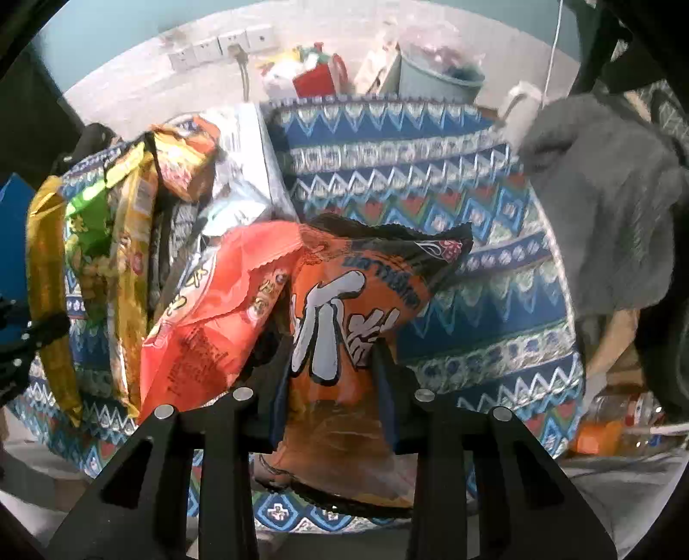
Looking through the camera, the orange bag near (344,323) is about 3.8 inches away.
Looking through the camera, the surface at (450,422) is about 2.4 inches away.
Looking through the camera, the surface at (396,268) is about 4.3 inches away.
Looking through the camera, the surface at (268,203) is about 7.3 inches away.
Looking through the camera, the surface at (366,123) is about 9.4 inches away.
Looking through the camera, the surface at (223,168) is about 7.0 inches away.
The depth at the surface at (528,421) is 5.8 inches.
